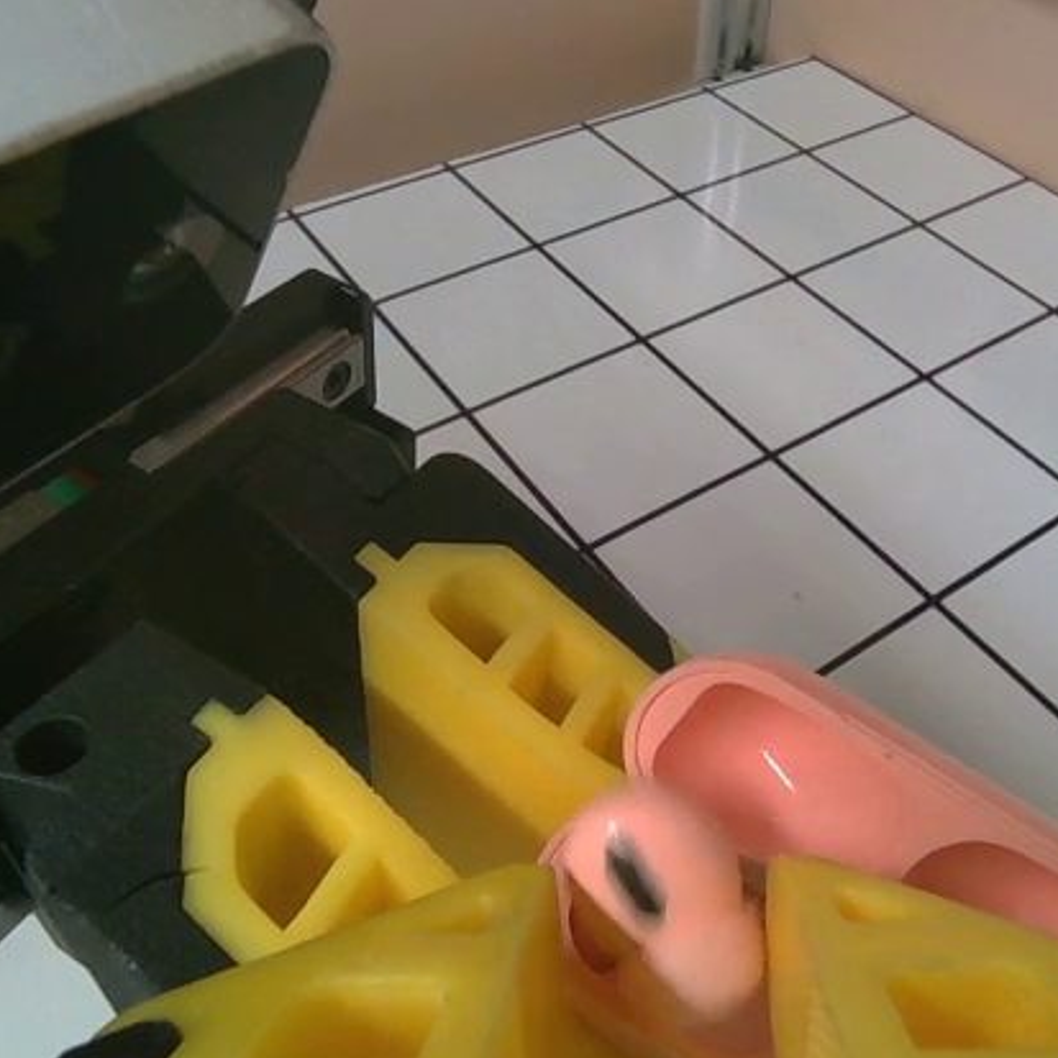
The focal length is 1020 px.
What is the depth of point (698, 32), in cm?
76.2
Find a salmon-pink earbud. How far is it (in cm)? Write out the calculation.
Position in the image: (639, 851)
Edges: (595, 802), (760, 981)
Size in the image = sqrt((760 - 595)^2 + (981 - 802)^2) = 243 px
Physical size ≈ 2.0 cm
Depth = focal length * physical size / size in the image = 1020 * 2.0 / 243 = 8.4 cm
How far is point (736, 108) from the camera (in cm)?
67.9
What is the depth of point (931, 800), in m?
0.098
